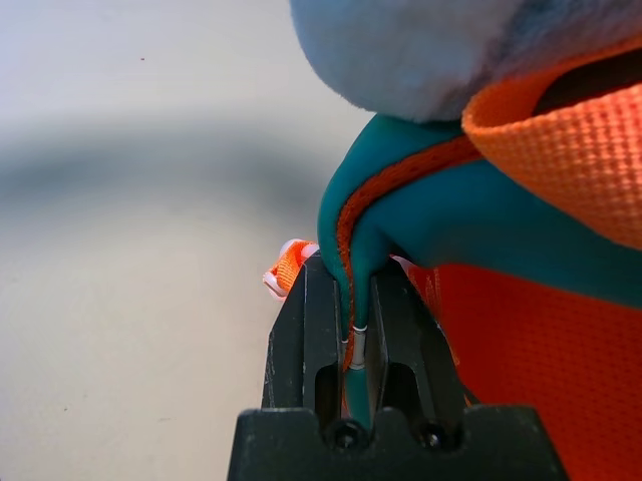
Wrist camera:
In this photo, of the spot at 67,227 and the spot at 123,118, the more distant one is the spot at 123,118.
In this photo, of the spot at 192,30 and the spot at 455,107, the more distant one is the spot at 192,30.
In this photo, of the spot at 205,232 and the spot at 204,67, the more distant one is the spot at 204,67.
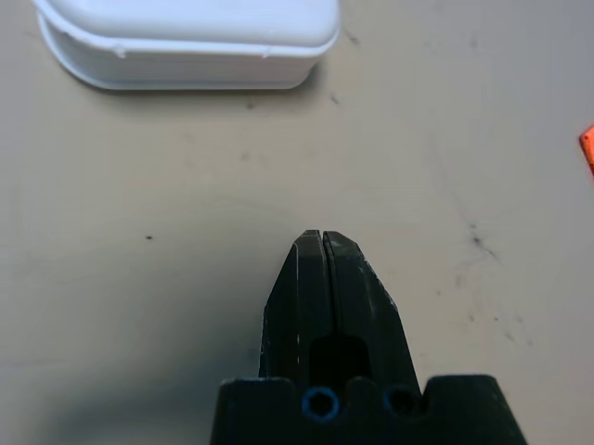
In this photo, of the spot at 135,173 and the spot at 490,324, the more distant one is the spot at 490,324.
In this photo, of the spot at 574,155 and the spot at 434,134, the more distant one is the spot at 574,155.
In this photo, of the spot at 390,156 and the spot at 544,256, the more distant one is the spot at 544,256.
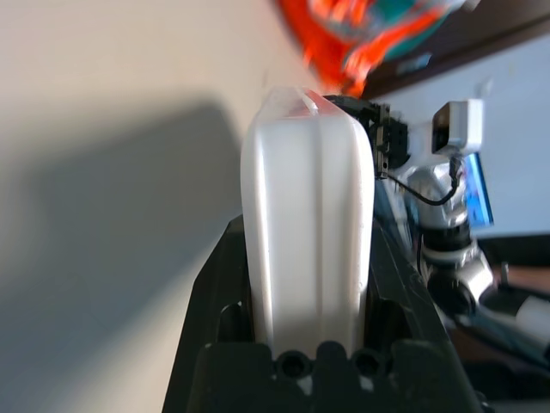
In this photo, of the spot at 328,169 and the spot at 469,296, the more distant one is the spot at 469,296.
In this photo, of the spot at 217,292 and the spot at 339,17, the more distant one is the spot at 339,17.
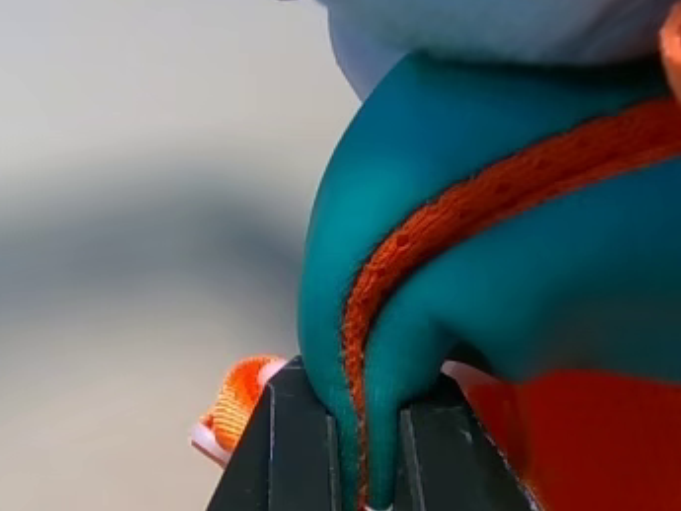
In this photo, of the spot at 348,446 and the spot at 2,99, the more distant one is the spot at 2,99.
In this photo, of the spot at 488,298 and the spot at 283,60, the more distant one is the spot at 283,60.
